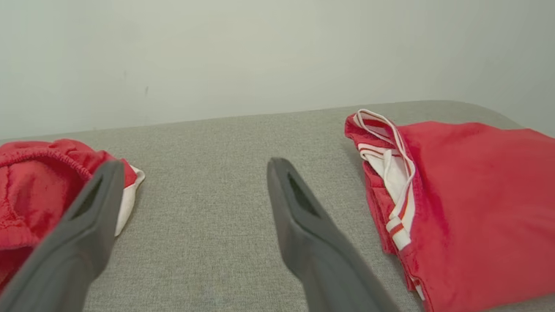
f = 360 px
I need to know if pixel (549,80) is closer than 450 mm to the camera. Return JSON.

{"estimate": false}

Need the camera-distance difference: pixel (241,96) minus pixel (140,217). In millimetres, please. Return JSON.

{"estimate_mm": 379}

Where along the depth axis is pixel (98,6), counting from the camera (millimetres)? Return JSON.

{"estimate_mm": 568}

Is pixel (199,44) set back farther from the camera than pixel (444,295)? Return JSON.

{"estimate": true}

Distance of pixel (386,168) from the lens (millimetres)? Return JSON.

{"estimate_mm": 315}

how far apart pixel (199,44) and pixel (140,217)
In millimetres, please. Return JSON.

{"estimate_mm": 413}

